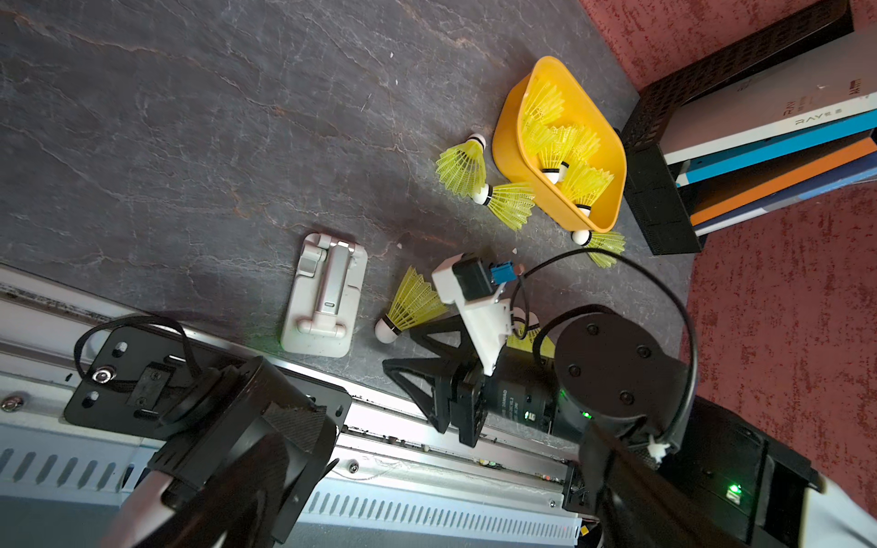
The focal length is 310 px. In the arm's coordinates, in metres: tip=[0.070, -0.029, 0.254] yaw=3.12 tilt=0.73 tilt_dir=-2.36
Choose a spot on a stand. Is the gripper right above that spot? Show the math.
Stand: pixel (325, 293)
Spot straight below the gripper: (305, 335)
Error right in the picture ≈ 0.015 m
Error up in the picture ≈ 0.037 m
Picture right, in the arm's axes = (cos(yaw), sin(yaw)) = (cos(3.12), sin(3.12)) = (-1.000, 0.022)
Picture up, in the arm's axes = (-sin(yaw), cos(yaw)) = (-0.022, -1.000)
Move = error right × picture right + error up × picture up = 0.015 × (-1.000, 0.022) + 0.037 × (-0.022, -1.000) = (-0.016, -0.037) m
New position = tip + move = (0.070, -0.029) + (-0.016, -0.037) = (0.054, -0.066) m
Distance to move = √((-0.016)² + (-0.037)²) = 0.040 m
Lined up (within 0.02 m)? 0.040 ≥ 0.02, so no
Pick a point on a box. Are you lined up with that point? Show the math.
Box: pixel (510, 138)
Spot straight below the gripper: (305, 335)
Error right in the picture ≈ 0.239 m
Error up in the picture ≈ 0.221 m
Picture right, in the arm's axes = (cos(yaw), sin(yaw)) = (cos(3.12), sin(3.12)) = (-1.000, 0.022)
Picture up, in the arm's axes = (-sin(yaw), cos(yaw)) = (-0.022, -1.000)
Move = error right × picture right + error up × picture up = 0.239 × (-1.000, 0.022) + 0.221 × (-0.022, -1.000) = (-0.244, -0.216) m
New position = tip + move = (0.070, -0.029) + (-0.244, -0.216) = (-0.174, -0.245) m
Distance to move = √((-0.244)² + (-0.216)²) = 0.326 m
Lined up (within 0.02 m)? 0.326 ≥ 0.02, so no
